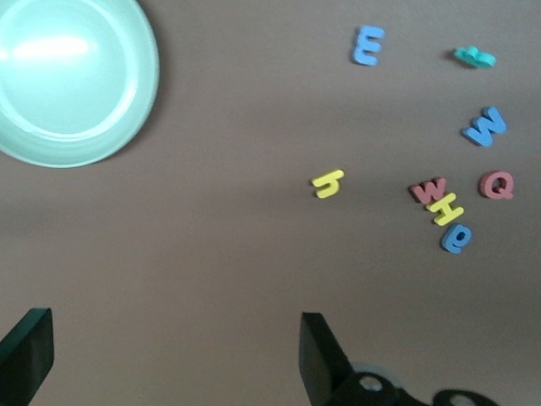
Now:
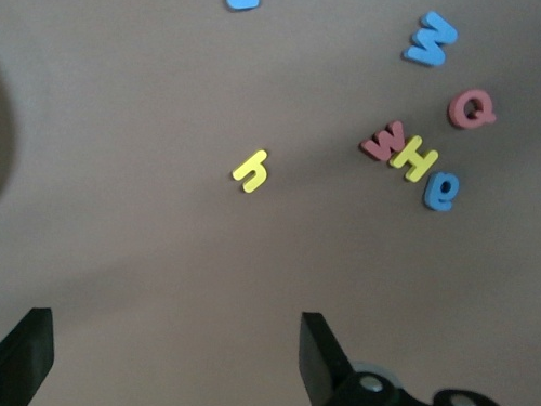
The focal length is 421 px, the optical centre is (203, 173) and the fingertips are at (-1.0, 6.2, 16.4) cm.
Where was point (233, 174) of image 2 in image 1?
[313, 181]
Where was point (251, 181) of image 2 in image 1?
[324, 190]
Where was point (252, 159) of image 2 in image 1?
[331, 175]
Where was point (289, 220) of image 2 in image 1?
[340, 227]
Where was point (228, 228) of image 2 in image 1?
[295, 220]
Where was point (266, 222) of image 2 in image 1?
[324, 224]
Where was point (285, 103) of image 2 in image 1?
[368, 140]
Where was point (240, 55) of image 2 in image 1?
[349, 96]
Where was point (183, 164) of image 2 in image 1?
[279, 162]
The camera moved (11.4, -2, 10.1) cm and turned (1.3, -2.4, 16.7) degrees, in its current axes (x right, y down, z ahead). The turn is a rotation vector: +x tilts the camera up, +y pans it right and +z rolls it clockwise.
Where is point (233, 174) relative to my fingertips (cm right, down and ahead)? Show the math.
Match in image 1: (313, 181)
Lens distortion: small
With the camera's turn undone = (313, 181) rotated by (-1.3, 2.4, -16.7) degrees = (331, 156)
Parallax in x = 331 − 233 = 98 px
Pixels from centre = 331 − 203 = 128 px
Depth = (focal length × move right − pixels from centre × move ahead) ÷ parallax = (421 × 11.4 − 128 × 10.1) ÷ 98 = (4799.4 − 1292.8) ÷ 98 = 3506.6 ÷ 98 = 35.8 cm
Right of the camera = (x − centre x) × depth ÷ focal length = (233 − 203) × 35.8 ÷ 421 = 2.6 cm
Down from the camera = (y − centre y) × depth ÷ focal length = (174 − 173) × 35.8 ÷ 421 = 0.1 cm
From the fingertips = (right, down, depth) − fingertips = (2.6, 0.1, 35.8) − (-1.0, 6.2, 16.4) = (3.6, -6.1, 19.4) cm
Between the fingers? no
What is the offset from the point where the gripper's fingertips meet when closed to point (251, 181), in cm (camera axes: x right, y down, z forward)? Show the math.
Match in image 1: (324, 190)
Lens distortion: small
With the camera's turn undone = (324, 190) rotated by (-1.3, 2.4, -16.7) degrees = (344, 161)
Parallax in x = 344 − 251 = 93 px
Pixels from centre = 344 − 203 = 141 px
Depth = (focal length × move right − pixels from centre × move ahead) ÷ parallax = (421 × 11.4 − 141 × 10.1) ÷ 93 = (4799.4 − 1424.1) ÷ 93 = 3375.3 ÷ 93 = 36.3 cm
Right of the camera = (x − centre x) × depth ÷ focal length = (251 − 203) × 36.3 ÷ 421 = 4.1 cm
Down from the camera = (y − centre y) × depth ÷ focal length = (181 − 173) × 36.3 ÷ 421 = 0.7 cm
From the fingertips = (right, down, depth) − fingertips = (4.1, 0.7, 36.3) − (-1.0, 6.2, 16.4) = (5.1, -5.5, 19.9) cm
Between the fingers? no
